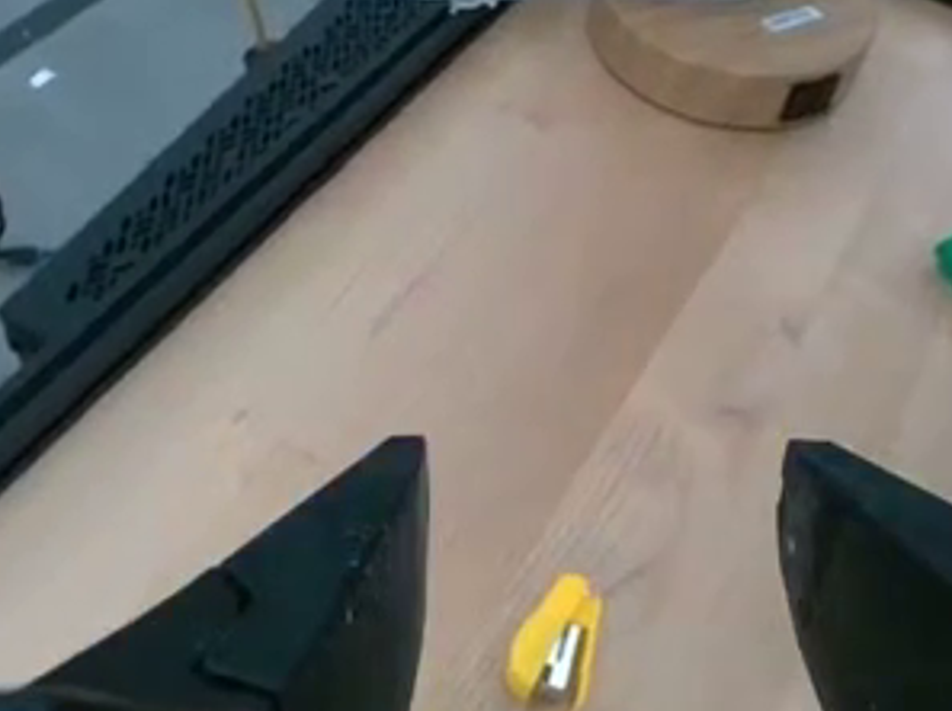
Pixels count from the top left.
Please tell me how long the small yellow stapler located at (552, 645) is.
39 mm or so.
